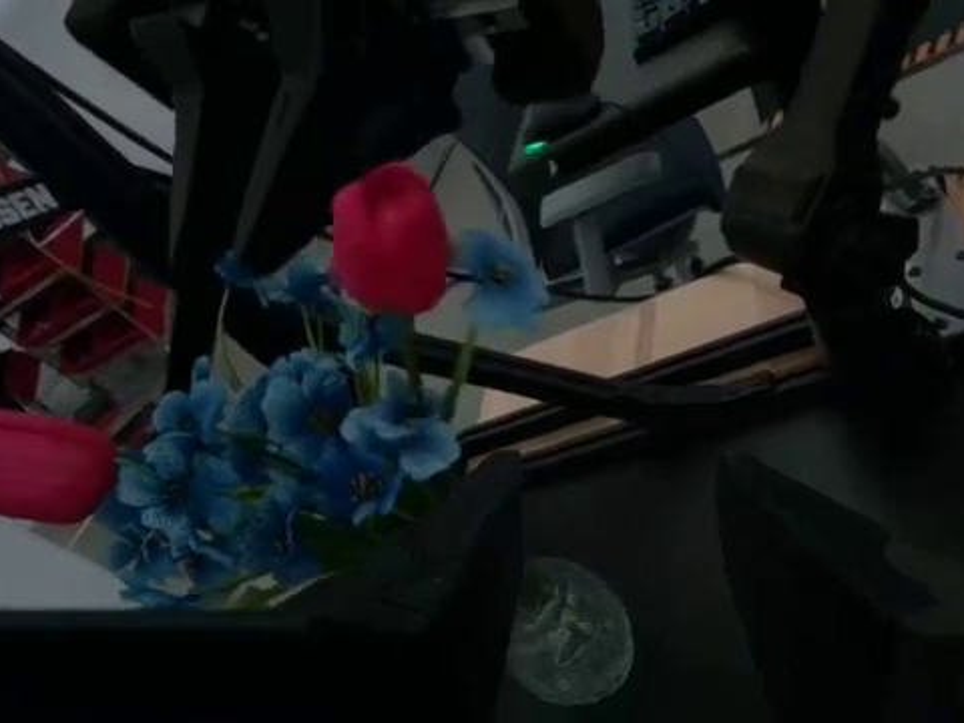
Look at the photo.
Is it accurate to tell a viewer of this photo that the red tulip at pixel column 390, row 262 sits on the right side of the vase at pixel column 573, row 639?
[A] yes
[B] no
B
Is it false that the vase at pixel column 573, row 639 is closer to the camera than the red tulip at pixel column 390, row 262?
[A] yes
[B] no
A
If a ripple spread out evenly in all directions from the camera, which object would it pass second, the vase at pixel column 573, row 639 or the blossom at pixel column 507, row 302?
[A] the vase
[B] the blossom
A
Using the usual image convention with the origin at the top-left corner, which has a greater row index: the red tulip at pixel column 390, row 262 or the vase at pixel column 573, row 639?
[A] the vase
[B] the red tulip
A
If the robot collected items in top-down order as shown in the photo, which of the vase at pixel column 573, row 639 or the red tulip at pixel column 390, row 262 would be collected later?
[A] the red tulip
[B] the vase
B
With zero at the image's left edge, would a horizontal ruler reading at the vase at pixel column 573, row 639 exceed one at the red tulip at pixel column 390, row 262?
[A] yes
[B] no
A
